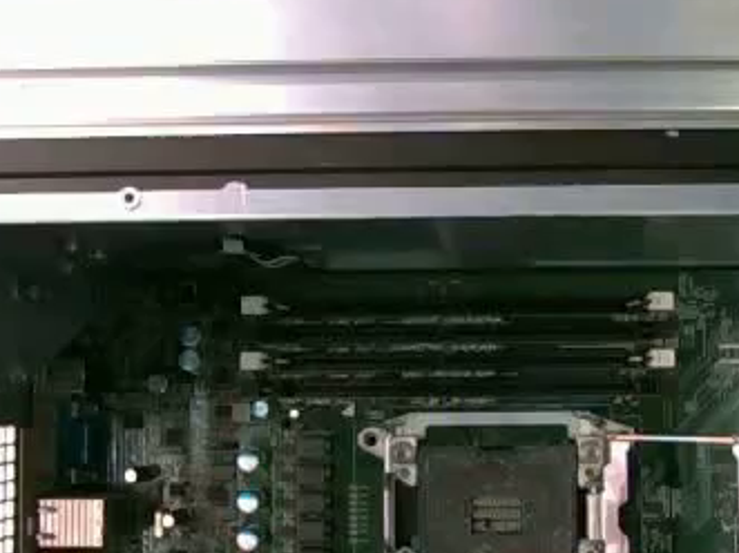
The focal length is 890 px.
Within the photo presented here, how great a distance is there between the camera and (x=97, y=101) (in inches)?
15.00

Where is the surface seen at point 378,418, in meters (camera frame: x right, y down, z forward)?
(0.004, 0.054, 0.333)

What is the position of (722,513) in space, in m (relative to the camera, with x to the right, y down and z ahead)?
(0.131, 0.088, 0.313)

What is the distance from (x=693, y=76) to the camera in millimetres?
352

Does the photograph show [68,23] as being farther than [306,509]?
Yes

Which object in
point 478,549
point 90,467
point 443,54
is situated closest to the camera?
point 478,549

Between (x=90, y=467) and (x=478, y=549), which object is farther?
(x=90, y=467)

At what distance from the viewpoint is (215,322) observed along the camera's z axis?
34.7 cm

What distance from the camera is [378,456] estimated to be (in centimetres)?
33.1

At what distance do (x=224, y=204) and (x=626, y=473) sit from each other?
0.646 feet

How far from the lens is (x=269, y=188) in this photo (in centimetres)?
19.4

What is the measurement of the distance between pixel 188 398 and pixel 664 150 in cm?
21.9

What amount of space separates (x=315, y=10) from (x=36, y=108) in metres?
0.122

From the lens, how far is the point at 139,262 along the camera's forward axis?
0.318 metres

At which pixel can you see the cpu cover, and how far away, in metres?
[731, 522], 0.312 metres

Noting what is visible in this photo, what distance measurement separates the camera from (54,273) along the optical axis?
0.933ft

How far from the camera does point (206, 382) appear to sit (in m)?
0.344

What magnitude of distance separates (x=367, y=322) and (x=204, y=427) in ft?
0.242
